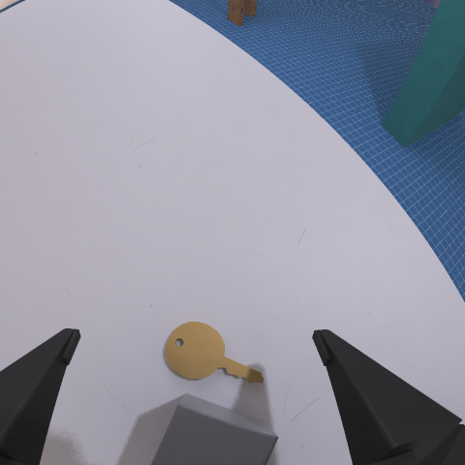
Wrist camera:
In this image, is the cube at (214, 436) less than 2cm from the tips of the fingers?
no
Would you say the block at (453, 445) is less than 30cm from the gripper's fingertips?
yes
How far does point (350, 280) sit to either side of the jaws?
right: 8.5cm
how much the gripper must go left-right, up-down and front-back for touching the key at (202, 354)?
right: 0.3cm, down: 3.0cm, forward: 2.0cm
